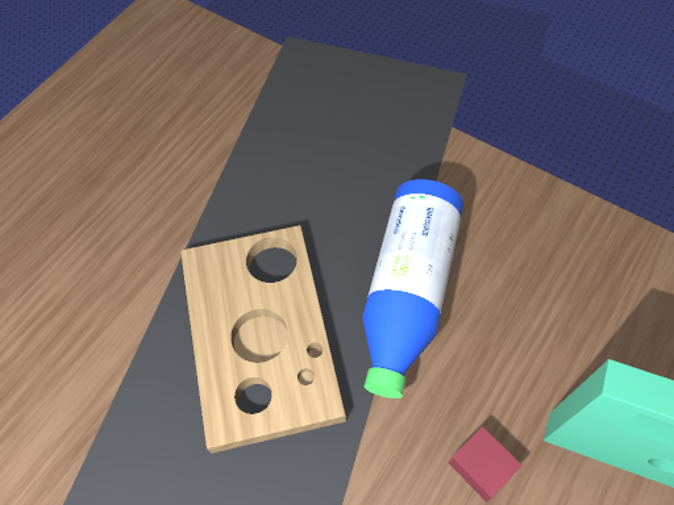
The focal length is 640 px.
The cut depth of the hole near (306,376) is 9 mm.
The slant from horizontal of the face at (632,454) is 90°.
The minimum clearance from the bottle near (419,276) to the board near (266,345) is 20 mm.
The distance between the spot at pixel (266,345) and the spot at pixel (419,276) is 142 mm.
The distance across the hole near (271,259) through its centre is 45 mm.
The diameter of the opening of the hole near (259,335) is 47 mm.
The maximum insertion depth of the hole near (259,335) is 17 mm.
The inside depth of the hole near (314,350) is 15 mm.
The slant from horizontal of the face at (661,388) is 0°.
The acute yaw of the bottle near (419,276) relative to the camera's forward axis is 18°.
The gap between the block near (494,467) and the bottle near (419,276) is 57 mm.
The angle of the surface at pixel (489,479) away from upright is 90°.
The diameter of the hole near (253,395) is 30 mm.
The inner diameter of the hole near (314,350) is 13 mm.
